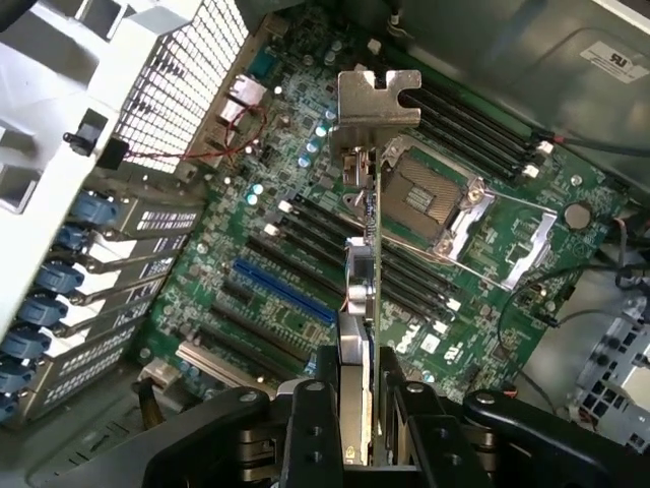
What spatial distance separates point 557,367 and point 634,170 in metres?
0.17

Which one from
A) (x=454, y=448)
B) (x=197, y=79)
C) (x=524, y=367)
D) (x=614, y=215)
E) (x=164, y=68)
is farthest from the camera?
(x=524, y=367)

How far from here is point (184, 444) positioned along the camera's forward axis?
82 millimetres

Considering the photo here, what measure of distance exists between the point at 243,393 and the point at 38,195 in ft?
0.44

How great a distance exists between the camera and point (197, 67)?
0.23 metres

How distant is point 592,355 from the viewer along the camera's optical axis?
32.9 centimetres

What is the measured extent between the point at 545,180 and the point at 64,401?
1.240 feet

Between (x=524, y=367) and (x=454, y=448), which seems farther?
(x=524, y=367)

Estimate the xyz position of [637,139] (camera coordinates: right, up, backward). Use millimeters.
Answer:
(197, 68, -249)

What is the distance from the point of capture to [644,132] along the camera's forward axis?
0.24 meters

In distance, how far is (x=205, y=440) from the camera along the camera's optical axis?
87mm

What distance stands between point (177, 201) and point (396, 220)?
0.16 m

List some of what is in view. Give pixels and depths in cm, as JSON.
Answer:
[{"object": "motherboard", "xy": [305, 173], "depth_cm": 31.4}, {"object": "graphics card", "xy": [366, 285], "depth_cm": 14.9}]

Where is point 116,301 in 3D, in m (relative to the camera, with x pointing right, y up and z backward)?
(-0.135, -0.034, -0.257)

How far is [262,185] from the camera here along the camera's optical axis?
0.32 meters

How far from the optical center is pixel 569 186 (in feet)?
1.01

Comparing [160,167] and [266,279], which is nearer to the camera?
[160,167]

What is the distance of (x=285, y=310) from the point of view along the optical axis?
1.059 ft
